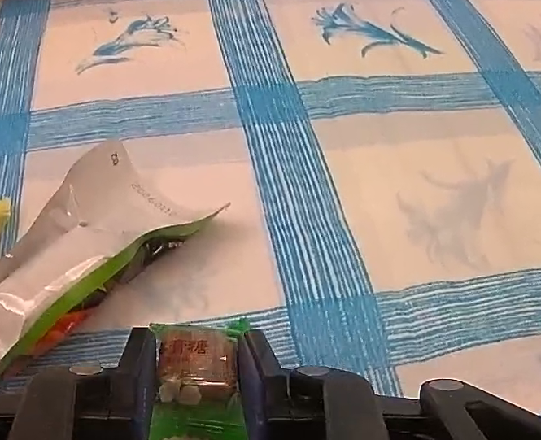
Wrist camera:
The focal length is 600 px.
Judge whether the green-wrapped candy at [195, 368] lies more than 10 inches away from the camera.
nope

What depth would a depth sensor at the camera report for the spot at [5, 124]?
9.4 inches

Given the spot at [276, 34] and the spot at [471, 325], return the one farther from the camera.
the spot at [276, 34]

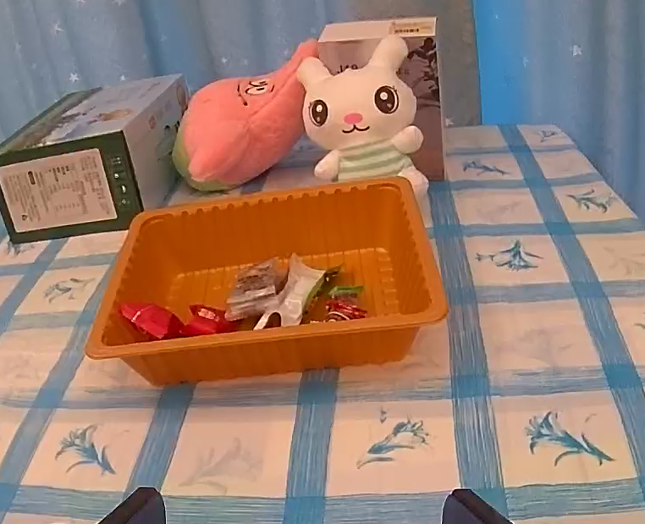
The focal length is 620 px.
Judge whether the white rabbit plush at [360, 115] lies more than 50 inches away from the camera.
nope

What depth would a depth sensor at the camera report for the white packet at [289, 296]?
21.1 inches

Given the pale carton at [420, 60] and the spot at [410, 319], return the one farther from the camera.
the pale carton at [420, 60]

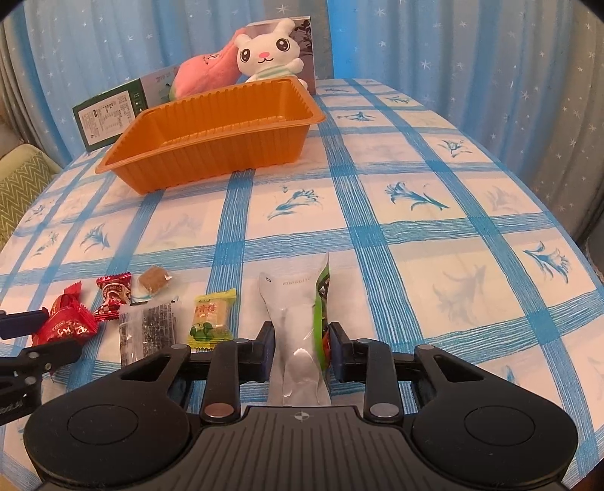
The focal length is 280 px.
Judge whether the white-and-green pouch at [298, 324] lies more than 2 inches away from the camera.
yep

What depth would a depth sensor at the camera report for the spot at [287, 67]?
17.0 inches

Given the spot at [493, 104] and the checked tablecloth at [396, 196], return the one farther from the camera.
the spot at [493, 104]

